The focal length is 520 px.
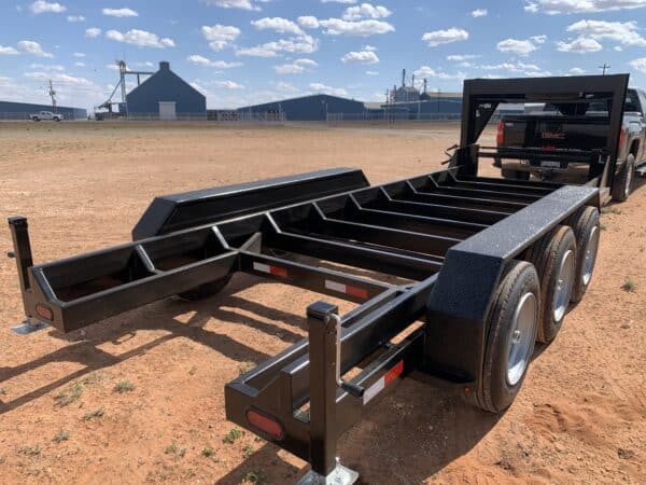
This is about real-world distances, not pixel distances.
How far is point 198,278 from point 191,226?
0.76 metres

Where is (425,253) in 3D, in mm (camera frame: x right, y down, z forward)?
(873, 96, 4398)

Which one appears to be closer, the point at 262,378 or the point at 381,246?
the point at 262,378

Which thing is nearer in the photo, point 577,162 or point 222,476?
point 222,476

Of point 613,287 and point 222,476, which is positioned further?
point 613,287

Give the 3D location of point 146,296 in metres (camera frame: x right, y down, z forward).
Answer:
(-1.13, 0.35, 3.31)

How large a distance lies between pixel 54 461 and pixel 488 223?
396 centimetres

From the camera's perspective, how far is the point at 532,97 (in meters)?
7.03

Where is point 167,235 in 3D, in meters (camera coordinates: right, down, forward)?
(-1.19, -0.05, 3.96)

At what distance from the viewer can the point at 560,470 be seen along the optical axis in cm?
257

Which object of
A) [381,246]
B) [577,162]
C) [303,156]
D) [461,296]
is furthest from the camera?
[303,156]

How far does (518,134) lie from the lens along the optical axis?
834 centimetres

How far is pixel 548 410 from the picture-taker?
3.06 metres

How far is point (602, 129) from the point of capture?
7.55m

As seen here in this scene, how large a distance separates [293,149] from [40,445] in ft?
64.0

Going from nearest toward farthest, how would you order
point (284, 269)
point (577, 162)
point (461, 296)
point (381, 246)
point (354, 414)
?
1. point (354, 414)
2. point (461, 296)
3. point (284, 269)
4. point (381, 246)
5. point (577, 162)

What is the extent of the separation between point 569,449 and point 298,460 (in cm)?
141

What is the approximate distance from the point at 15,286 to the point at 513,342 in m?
4.46

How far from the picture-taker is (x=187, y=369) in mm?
3504

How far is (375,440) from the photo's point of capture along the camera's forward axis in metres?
2.79

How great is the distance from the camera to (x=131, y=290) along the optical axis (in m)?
3.20

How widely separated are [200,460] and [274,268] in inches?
55.9

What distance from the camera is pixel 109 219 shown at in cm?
779
